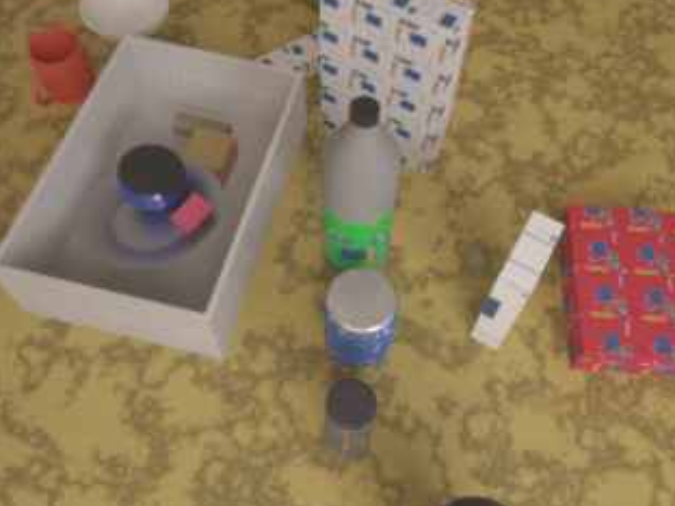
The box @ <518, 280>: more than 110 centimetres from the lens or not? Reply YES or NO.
NO.

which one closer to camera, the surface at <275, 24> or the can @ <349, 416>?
can @ <349, 416>

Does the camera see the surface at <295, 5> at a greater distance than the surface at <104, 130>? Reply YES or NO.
YES.

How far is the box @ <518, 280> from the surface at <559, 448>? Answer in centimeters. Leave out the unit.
24.0

